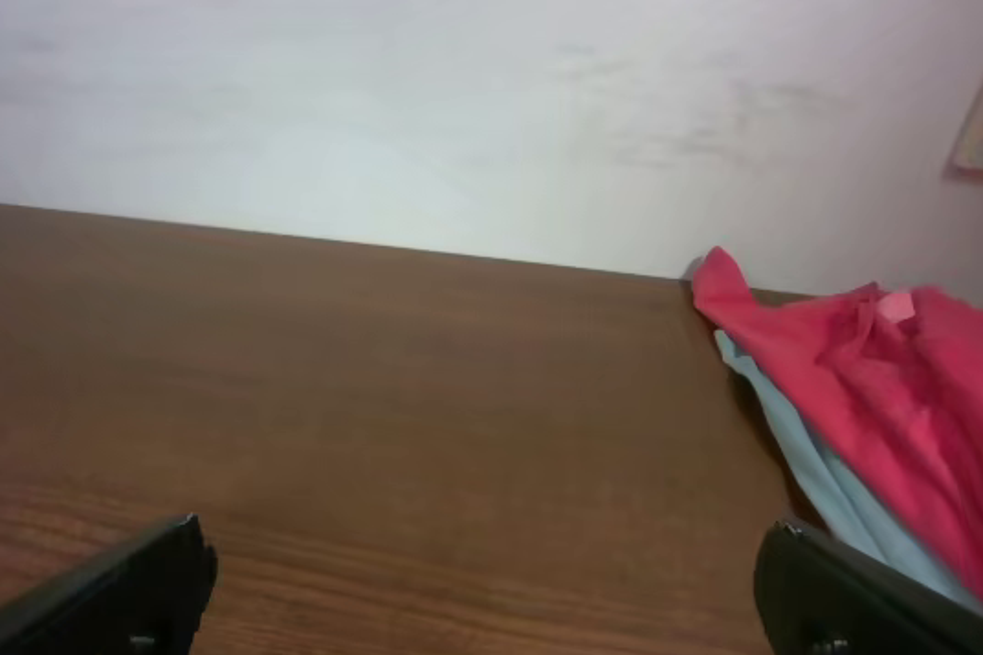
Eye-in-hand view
Query: sideways move needed to align with the cloth at (941,411)?
Result: 10.7 inches right.
Query: Would the hand remain short of the cloth at (941,411) following a 5.4 inches forward move along its axis? True or false?
Result: True.
Query: How far forward must the end effector still travel before its fingertips draw even with the grey-blue garment at (864,525)?
Result: Around 7.0 inches.
Query: Compute the lateral displacement of the grey-blue garment at (864,525) from the center of the fingertips.
Result: 8.1 inches right.
